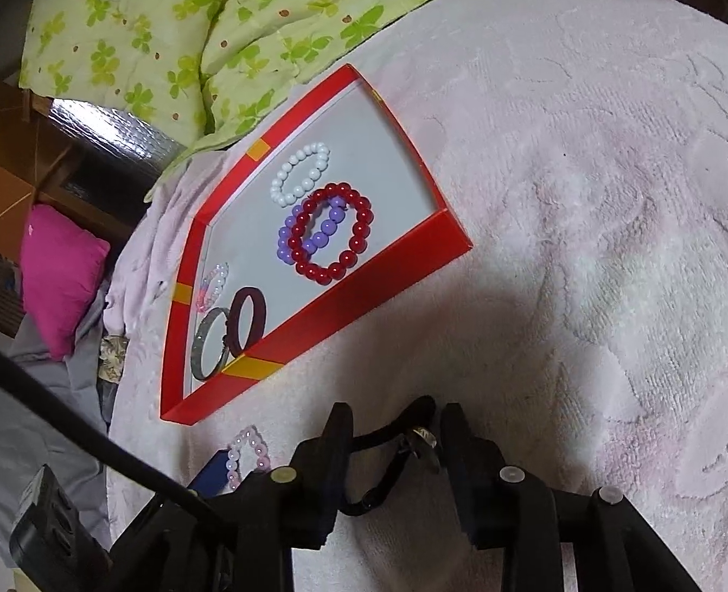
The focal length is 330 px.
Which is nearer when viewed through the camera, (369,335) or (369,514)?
(369,514)

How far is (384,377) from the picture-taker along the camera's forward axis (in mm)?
146

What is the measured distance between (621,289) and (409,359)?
93mm

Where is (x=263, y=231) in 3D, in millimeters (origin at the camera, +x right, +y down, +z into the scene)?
(-85, -55, 271)

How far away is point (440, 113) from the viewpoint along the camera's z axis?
20.5 centimetres

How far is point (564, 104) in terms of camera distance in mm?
147

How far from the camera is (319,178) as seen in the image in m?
0.248

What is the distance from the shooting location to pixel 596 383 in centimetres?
8.9

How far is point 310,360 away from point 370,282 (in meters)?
0.062

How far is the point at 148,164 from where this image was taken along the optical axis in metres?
0.855

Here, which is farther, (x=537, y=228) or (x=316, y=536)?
(x=537, y=228)

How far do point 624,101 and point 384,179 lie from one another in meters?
0.158

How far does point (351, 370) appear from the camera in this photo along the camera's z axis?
159 mm

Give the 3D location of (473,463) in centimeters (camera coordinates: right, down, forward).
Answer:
(2.9, 4.5, 7.8)

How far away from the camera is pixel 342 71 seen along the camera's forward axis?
284 millimetres

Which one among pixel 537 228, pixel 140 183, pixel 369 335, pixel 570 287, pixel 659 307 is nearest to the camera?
pixel 659 307

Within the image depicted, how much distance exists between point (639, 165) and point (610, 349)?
93mm
